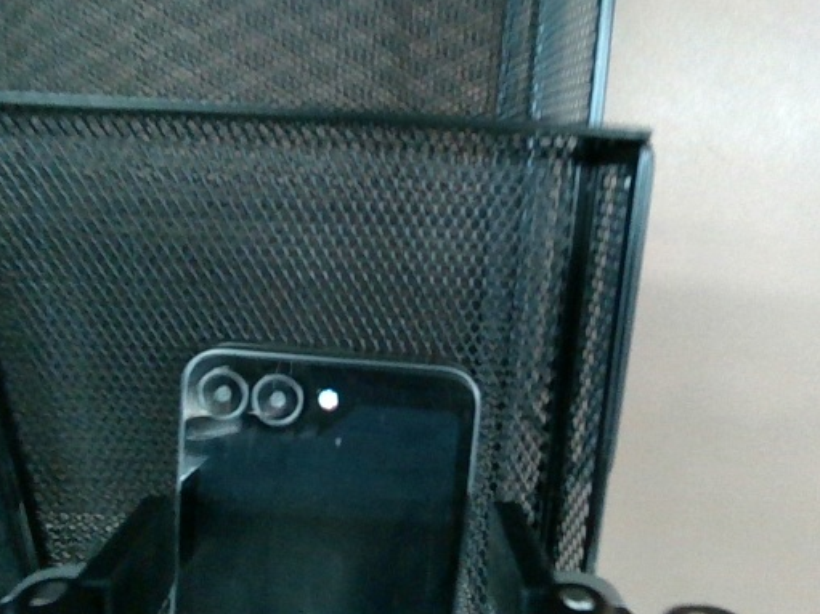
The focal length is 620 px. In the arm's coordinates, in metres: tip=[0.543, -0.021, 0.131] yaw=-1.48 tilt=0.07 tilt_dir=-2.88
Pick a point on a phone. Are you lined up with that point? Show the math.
Phone: at (326, 467)
Going straight down, the gripper lands at: (337, 523)
Error right in the picture ≈ -0.001 m
Error up in the picture ≈ 0.020 m
Picture right, in the arm's axes = (cos(yaw), sin(yaw)) = (cos(-1.48), sin(-1.48)) = (0.091, -0.996)
Picture up, in the arm's axes = (-sin(yaw), cos(yaw)) = (0.996, 0.091)
Move = error right * picture right + error up * picture up = -0.001 * (0.091, -0.996) + 0.020 * (0.996, 0.091) = (0.020, 0.003) m
Goal = tip + move = (0.543, -0.021) + (0.020, 0.003) = (0.563, -0.018) m
Distance to move = sqrt(0.020^2 + 0.003^2) = 0.02022 m
Lined up (within 0.02 m)? 0.02022 >= 0.02, so no
